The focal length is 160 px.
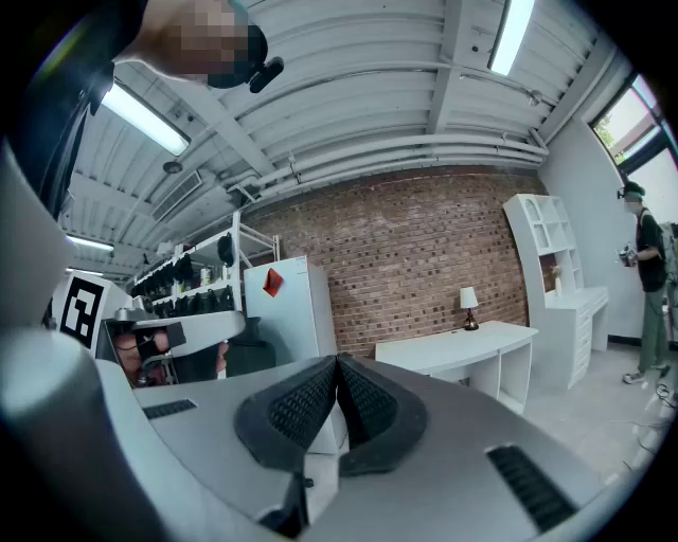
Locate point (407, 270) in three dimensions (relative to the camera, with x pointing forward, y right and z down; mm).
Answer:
(1452, 639, -31)

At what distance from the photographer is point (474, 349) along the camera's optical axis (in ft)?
2.724

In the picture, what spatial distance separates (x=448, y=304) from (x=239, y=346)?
172.8 cm

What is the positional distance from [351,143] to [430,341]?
219.1 centimetres

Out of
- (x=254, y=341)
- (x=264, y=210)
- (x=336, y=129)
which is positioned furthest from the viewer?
(x=264, y=210)

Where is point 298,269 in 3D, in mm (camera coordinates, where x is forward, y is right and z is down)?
(997, -266, -27)

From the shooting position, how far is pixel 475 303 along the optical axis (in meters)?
1.135

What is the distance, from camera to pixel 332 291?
156.0 cm

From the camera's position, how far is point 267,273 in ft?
3.385

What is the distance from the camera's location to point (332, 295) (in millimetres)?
1555

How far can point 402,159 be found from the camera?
4.677ft

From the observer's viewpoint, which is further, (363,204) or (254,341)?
(363,204)

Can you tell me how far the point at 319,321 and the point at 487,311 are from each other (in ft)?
5.360

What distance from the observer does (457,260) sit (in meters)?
1.369

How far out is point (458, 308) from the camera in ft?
4.317

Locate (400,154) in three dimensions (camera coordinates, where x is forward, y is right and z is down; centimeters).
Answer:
(132.0, 60.7, -119.5)

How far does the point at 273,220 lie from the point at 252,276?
1.006m

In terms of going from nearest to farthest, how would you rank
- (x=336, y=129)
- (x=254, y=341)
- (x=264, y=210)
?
(x=254, y=341) → (x=336, y=129) → (x=264, y=210)

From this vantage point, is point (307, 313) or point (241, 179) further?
point (241, 179)

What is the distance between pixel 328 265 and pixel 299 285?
65.0cm

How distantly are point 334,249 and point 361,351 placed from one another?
104.9 centimetres

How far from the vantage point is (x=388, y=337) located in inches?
55.58

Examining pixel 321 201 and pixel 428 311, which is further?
pixel 321 201
